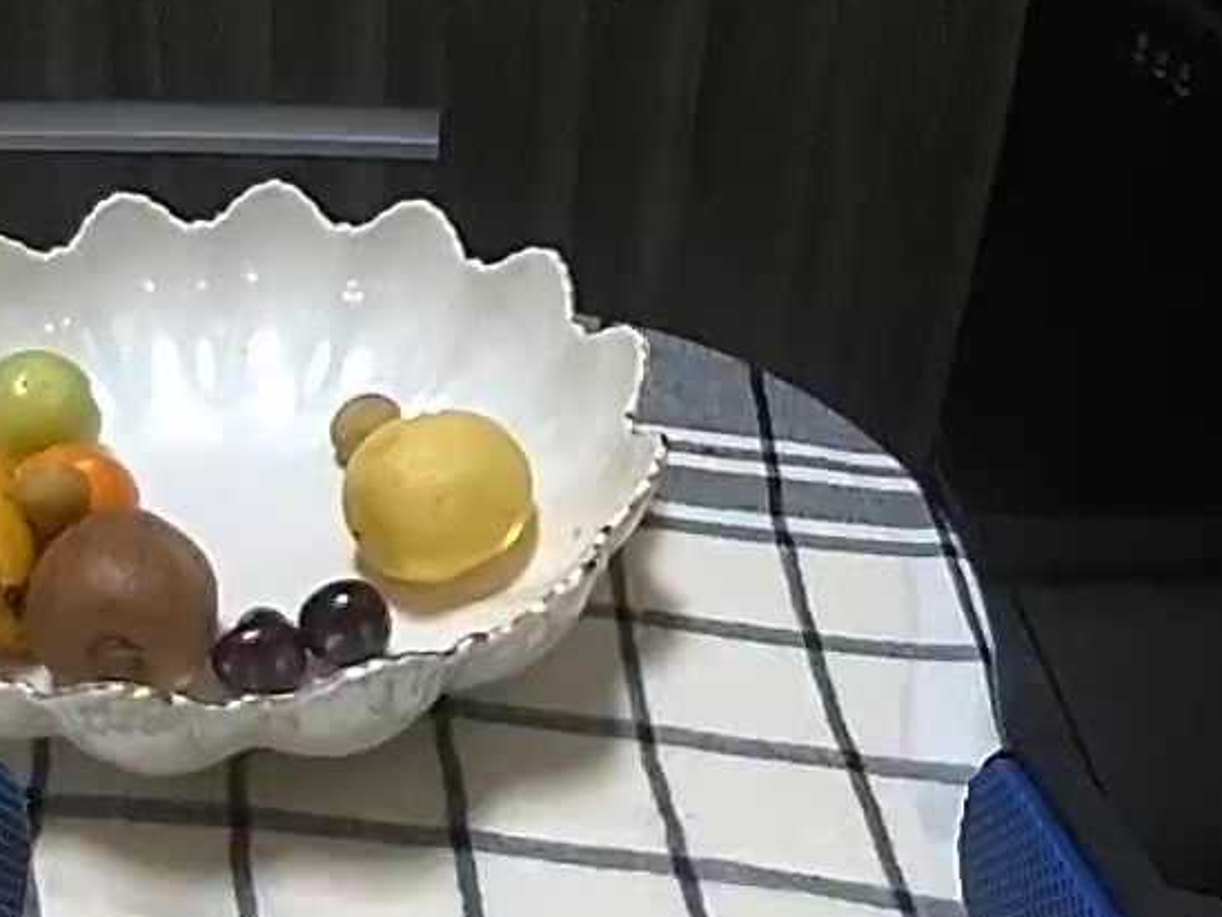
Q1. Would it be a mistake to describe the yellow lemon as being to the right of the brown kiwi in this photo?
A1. no

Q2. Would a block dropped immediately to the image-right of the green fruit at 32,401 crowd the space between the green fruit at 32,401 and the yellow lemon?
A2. yes

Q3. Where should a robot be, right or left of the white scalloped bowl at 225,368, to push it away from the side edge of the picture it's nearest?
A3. left

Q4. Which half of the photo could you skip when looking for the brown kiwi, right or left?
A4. right

